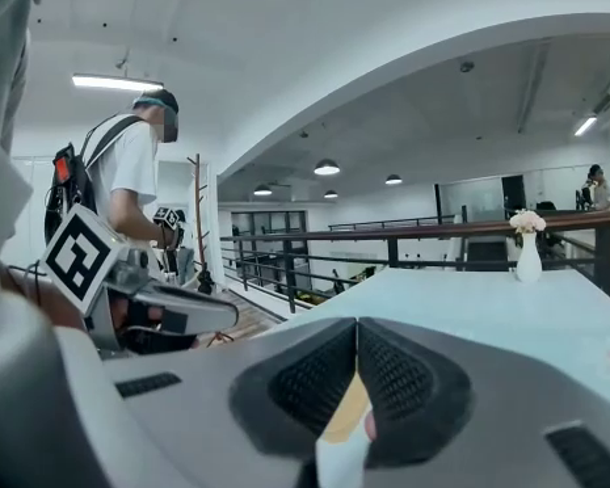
- range to the point at (202, 344): 1.95 m
- depth reading for the point at (427, 291): 0.67 m
- greater camera distance (the point at (217, 121), the point at (260, 100)): the point at (217, 121)
- the point at (392, 278) vs the point at (260, 314) nearer: the point at (392, 278)
- the point at (491, 322) distance from viewpoint: 0.37 m
- measured distance the point at (217, 121) to the point at (491, 322): 4.51 m
